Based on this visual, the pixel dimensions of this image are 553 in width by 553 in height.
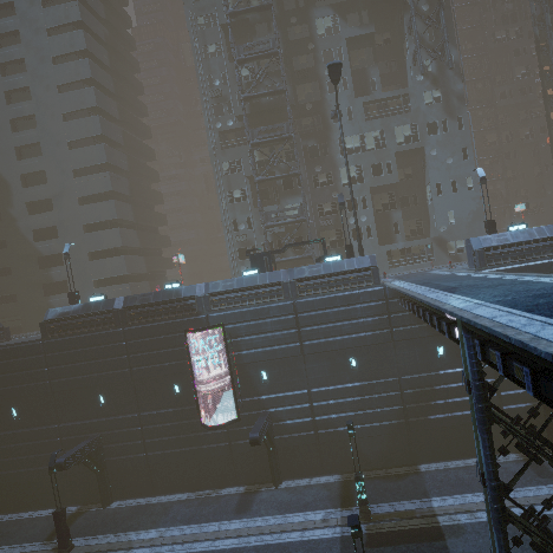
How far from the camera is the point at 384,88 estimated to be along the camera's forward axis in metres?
41.4

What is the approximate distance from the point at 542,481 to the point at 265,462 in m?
16.8

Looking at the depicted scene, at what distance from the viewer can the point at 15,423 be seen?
2889 cm

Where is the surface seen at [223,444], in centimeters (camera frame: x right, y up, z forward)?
(-344, -1145, 2599)

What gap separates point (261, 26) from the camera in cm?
3771

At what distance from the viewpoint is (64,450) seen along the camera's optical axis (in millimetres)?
28364

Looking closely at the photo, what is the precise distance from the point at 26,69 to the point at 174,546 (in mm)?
47937

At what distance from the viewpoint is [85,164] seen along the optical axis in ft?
140

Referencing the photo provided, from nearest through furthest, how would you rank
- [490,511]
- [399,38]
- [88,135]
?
[490,511], [399,38], [88,135]

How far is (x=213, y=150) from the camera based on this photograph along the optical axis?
40.6 metres

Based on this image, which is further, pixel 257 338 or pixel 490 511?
pixel 257 338

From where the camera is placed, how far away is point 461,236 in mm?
36068

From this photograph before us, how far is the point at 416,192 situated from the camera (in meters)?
41.0

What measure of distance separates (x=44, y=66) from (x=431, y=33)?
40.4 metres

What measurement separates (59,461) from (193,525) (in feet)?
29.4

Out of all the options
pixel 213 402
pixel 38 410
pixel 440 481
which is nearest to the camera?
pixel 440 481

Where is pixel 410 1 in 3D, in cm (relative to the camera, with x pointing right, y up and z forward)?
(1243, 2522, 3404)

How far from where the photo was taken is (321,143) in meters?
38.4

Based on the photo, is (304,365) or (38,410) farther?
(38,410)

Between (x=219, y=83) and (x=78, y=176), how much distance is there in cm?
1826

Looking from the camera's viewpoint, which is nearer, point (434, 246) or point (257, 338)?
point (257, 338)

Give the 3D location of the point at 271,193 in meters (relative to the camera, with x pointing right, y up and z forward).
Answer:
(-0.37, 8.91, 40.89)

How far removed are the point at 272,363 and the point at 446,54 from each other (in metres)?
34.0
